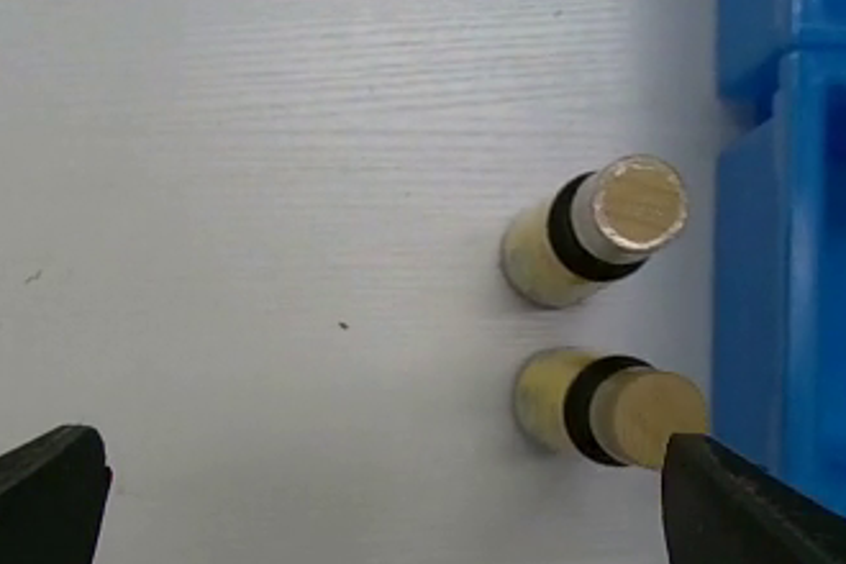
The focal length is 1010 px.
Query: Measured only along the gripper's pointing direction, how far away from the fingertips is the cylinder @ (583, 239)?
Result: The cylinder @ (583, 239) is 13.1 cm ahead.
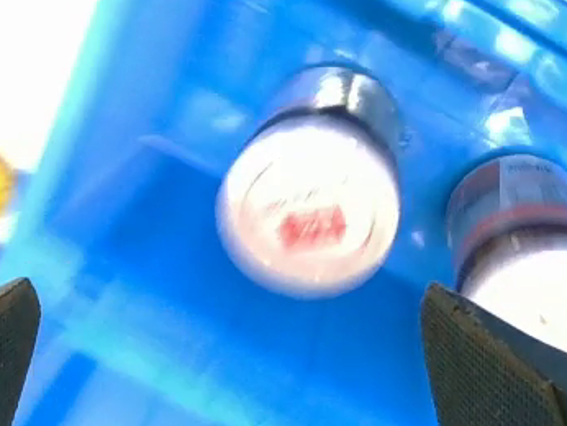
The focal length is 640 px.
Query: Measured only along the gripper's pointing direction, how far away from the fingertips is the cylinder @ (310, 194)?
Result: The cylinder @ (310, 194) is 6.5 cm ahead.
